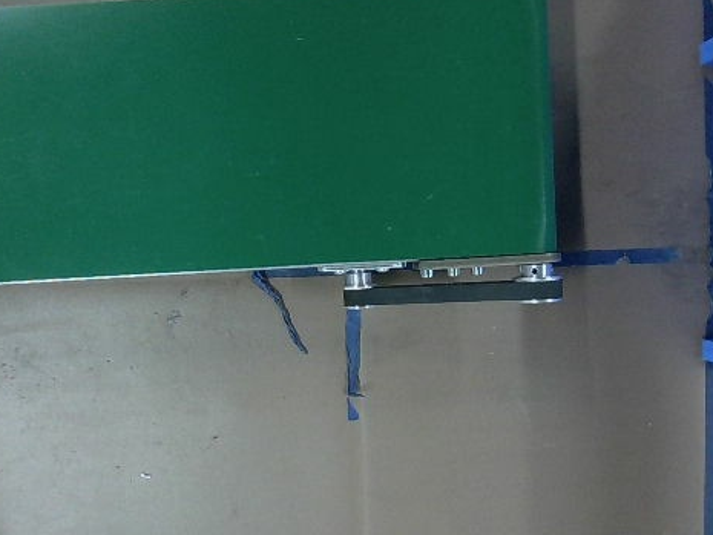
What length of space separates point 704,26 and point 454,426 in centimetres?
30.6

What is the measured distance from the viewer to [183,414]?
1.527ft

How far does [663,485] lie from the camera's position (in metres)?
0.48

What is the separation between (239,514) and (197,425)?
67mm

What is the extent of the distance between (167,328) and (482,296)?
0.20 metres

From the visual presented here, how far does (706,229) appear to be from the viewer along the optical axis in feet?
1.58

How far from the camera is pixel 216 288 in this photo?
46.5 centimetres

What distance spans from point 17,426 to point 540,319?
0.35m

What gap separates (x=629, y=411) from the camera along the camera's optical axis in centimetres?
48.0

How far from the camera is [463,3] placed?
1.309ft

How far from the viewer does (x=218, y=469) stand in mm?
467

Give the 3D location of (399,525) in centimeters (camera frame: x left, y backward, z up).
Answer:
(-2.9, -47.4, -17.3)

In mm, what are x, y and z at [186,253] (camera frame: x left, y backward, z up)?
(95, -394, 8)

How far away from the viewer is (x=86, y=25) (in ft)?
1.28

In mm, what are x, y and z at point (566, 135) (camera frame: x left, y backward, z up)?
(-136, -474, 85)

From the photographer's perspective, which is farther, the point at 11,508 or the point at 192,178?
the point at 11,508

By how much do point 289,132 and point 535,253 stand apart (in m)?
0.15

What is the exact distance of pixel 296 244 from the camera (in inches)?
15.62

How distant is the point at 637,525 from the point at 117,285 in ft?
1.26

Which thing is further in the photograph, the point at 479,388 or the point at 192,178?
the point at 479,388

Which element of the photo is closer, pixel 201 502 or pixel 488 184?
pixel 488 184
